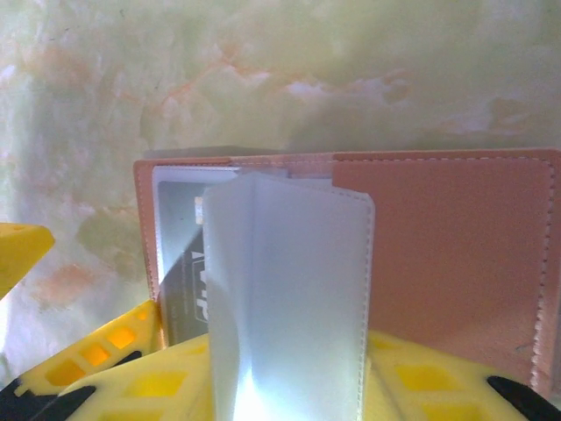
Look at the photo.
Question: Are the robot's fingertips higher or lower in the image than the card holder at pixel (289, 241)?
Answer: The robot's fingertips are lower in the image.

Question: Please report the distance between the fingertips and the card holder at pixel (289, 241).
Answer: Measured from the fingertips, the card holder at pixel (289, 241) is 1.2 inches away.

